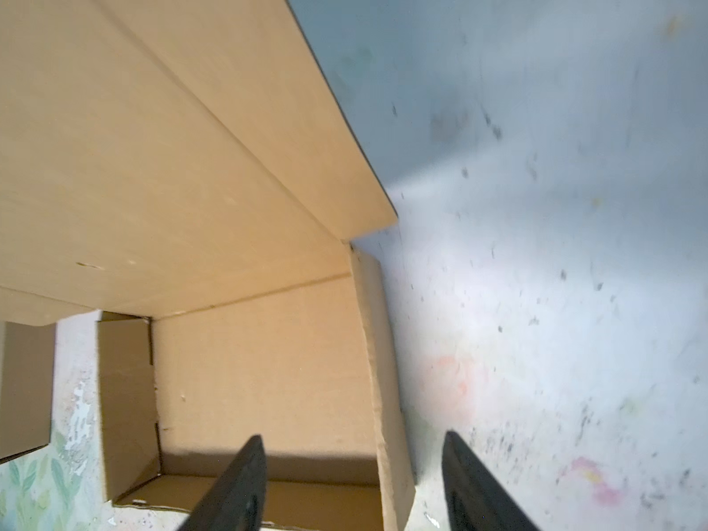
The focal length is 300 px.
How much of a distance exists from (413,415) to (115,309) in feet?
0.935

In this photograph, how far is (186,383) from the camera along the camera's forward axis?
0.304 metres

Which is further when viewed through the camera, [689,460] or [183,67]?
[689,460]

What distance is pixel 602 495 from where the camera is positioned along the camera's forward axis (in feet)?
0.568

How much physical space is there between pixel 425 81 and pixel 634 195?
6.26 inches

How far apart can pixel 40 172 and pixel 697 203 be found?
1.014 ft

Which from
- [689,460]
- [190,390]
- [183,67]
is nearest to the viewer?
[183,67]

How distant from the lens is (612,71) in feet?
0.646

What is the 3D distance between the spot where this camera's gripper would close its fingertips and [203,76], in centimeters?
10.5

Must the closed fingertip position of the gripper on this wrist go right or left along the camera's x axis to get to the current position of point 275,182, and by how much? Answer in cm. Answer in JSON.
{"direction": "left", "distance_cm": 2.8}

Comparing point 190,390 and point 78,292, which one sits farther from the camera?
point 190,390

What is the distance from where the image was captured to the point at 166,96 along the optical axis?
0.257ft

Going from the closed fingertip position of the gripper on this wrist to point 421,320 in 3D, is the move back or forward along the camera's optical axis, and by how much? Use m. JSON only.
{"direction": "forward", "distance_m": 0.131}

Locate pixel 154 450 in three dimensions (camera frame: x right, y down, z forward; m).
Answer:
(-0.209, 0.181, 0.302)

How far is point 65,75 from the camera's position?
7.2 centimetres

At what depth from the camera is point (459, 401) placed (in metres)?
0.207

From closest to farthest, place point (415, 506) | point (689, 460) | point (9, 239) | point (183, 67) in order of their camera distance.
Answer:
1. point (183, 67)
2. point (9, 239)
3. point (689, 460)
4. point (415, 506)

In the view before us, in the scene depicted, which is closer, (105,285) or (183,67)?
(183,67)

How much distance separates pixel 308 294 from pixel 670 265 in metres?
0.238

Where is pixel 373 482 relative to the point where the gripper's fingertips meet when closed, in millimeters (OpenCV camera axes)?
(17, 100, 130)

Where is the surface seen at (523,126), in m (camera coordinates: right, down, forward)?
(0.117, -0.089, 0.212)

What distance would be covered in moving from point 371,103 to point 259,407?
0.270 m

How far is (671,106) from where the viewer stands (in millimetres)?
184

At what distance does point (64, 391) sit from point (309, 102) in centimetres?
53.5

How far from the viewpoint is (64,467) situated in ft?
1.251

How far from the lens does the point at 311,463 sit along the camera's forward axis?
0.799 ft

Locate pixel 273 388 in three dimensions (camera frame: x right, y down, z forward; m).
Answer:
(-0.072, 0.104, 0.265)
